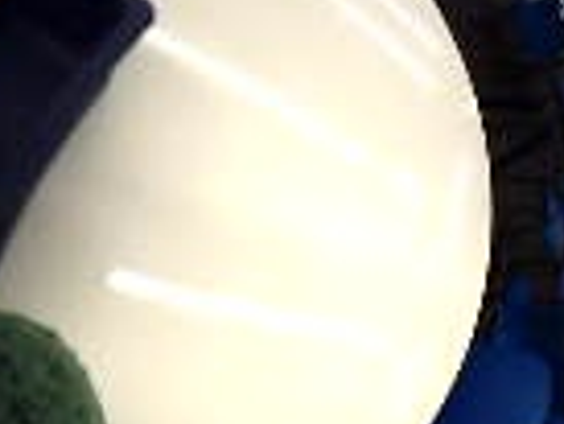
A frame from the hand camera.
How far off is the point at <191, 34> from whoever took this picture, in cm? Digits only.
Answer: 27.2
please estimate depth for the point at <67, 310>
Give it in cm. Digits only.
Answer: 20.3
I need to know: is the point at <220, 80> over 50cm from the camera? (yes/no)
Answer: no
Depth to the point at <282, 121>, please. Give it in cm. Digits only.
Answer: 31.3
